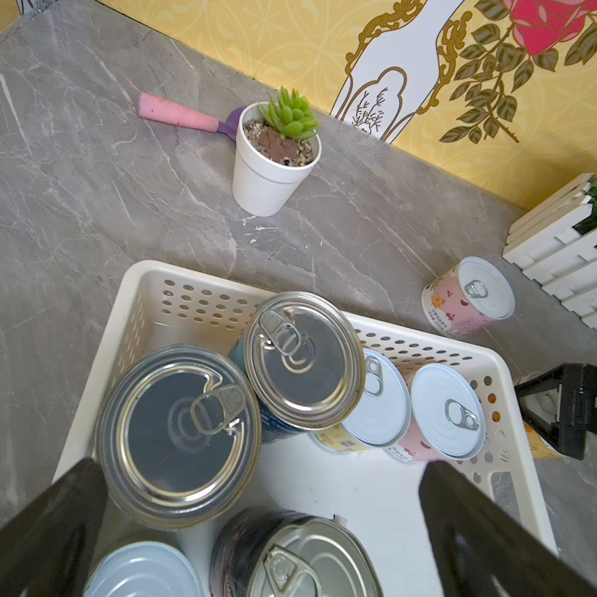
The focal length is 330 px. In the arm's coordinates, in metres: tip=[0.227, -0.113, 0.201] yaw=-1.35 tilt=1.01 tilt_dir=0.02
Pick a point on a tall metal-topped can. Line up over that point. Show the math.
Tall metal-topped can: pixel (299, 355)
Where the gripper would land: (205, 483)
Offset right in the image ≈ 0.057 m
Offset up in the image ≈ 0.069 m
Image right, in the arm's axes = (cos(yaw), sin(yaw)) = (cos(-1.35), sin(-1.35)) = (0.219, -0.976)
Image up, in the arm's axes = (-sin(yaw), cos(yaw)) = (0.976, 0.219)
Move = offset right × image right + offset up × image up = 0.057 × (0.219, -0.976) + 0.069 × (0.976, 0.219) = (0.080, -0.041) m
New position = tip + move = (0.227, -0.113) + (0.080, -0.041) = (0.307, -0.154) m
Distance to move = √(0.080² + (-0.041)²) = 0.090 m
Lined up before moving (within 0.02 m)? 0.090 ≥ 0.02, so no
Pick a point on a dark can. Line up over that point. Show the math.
Dark can: pixel (272, 546)
Where the gripper would land: (205, 483)
Offset right in the image ≈ 0.036 m
Offset up in the image ≈ -0.026 m
Image right, in the arm's axes = (cos(yaw), sin(yaw)) = (cos(-1.35), sin(-1.35)) = (0.219, -0.976)
Image up, in the arm's axes = (-sin(yaw), cos(yaw)) = (0.976, 0.219)
Move = offset right × image right + offset up × image up = 0.036 × (0.219, -0.976) + (-0.026) × (0.976, 0.219) = (-0.017, -0.041) m
New position = tip + move = (0.227, -0.113) + (-0.017, -0.041) = (0.210, -0.154) m
Distance to move = √((-0.017)² + (-0.041)²) = 0.044 m
Lined up before moving (within 0.02 m)? 0.044 ≥ 0.02, so no
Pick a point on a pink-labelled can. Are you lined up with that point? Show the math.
Pink-labelled can: pixel (468, 299)
Where the gripper would land: (205, 483)
Offset right in the image ≈ 0.285 m
Offset up in the image ≈ 0.166 m
Image right, in the arm's axes = (cos(yaw), sin(yaw)) = (cos(-1.35), sin(-1.35)) = (0.219, -0.976)
Image up, in the arm's axes = (-sin(yaw), cos(yaw)) = (0.976, 0.219)
Move = offset right × image right + offset up × image up = 0.285 × (0.219, -0.976) + 0.166 × (0.976, 0.219) = (0.224, -0.242) m
New position = tip + move = (0.227, -0.113) + (0.224, -0.242) = (0.451, -0.355) m
Distance to move = √(0.224² + (-0.242)²) = 0.330 m
Lined up (within 0.02 m)? 0.330 ≥ 0.02, so no
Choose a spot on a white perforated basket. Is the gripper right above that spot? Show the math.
White perforated basket: pixel (173, 305)
Where the gripper would land: (205, 483)
Offset right in the image ≈ -0.025 m
Offset up in the image ≈ 0.127 m
Image right, in the arm's axes = (cos(yaw), sin(yaw)) = (cos(-1.35), sin(-1.35)) = (0.219, -0.976)
Image up, in the arm's axes = (-sin(yaw), cos(yaw)) = (0.976, 0.219)
Move = offset right × image right + offset up × image up = -0.025 × (0.219, -0.976) + 0.127 × (0.976, 0.219) = (0.118, 0.052) m
New position = tip + move = (0.227, -0.113) + (0.118, 0.052) = (0.345, -0.061) m
Distance to move = √(0.118² + 0.052²) = 0.129 m
Lined up (within 0.02 m)? 0.129 ≥ 0.02, so no
